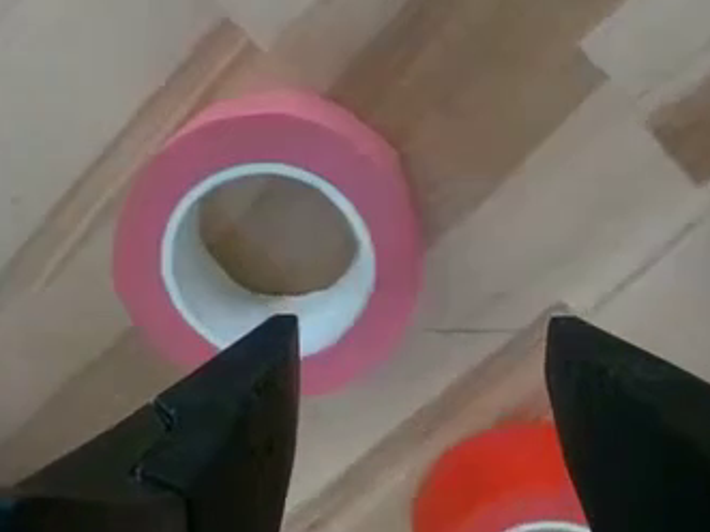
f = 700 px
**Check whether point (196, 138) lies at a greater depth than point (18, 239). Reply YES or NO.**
NO.

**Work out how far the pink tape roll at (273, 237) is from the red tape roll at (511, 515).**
The segment joining the pink tape roll at (273, 237) and the red tape roll at (511, 515) has a length of 8.5 centimetres.

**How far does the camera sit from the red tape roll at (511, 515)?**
Seen from the camera, the red tape roll at (511, 515) lies at a depth of 16.2 centimetres.

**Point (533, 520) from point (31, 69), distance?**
From point (533, 520) to point (31, 69) it is 15.0 centimetres.

